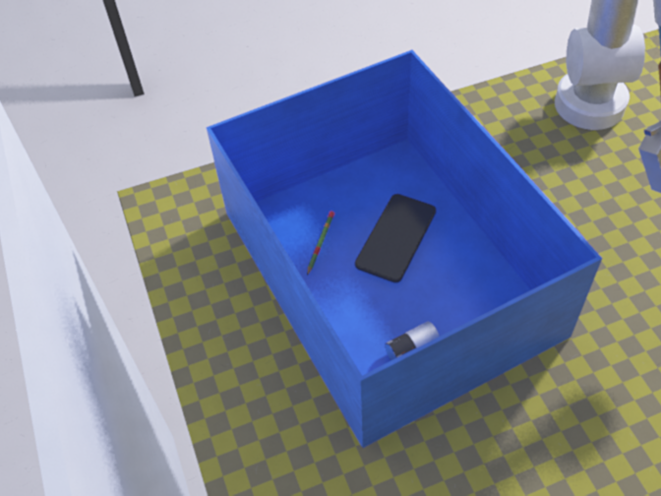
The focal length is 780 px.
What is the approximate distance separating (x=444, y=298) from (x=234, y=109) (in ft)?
5.193

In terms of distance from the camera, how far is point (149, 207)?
113.4 cm

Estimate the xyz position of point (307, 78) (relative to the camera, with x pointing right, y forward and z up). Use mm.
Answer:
(-74, 2524, 545)

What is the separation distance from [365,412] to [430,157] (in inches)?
17.59

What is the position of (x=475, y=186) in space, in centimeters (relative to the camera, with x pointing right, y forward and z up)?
(19.4, 104.1, 8.2)

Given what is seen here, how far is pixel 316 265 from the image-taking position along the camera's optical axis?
1057mm

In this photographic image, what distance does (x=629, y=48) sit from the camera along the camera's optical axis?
1.094 meters

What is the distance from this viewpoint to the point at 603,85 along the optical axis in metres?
1.140

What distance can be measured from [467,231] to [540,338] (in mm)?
210

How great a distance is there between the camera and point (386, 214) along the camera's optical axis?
3.586 feet

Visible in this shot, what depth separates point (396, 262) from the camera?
1.043m

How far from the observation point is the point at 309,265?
1048mm

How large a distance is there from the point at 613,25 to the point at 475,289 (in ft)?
1.375

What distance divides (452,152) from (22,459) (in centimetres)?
128.9

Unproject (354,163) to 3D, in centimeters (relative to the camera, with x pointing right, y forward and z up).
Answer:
(3.6, 116.3, 12.5)

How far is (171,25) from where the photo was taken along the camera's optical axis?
271.2 cm

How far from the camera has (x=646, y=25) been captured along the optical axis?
2.615 meters
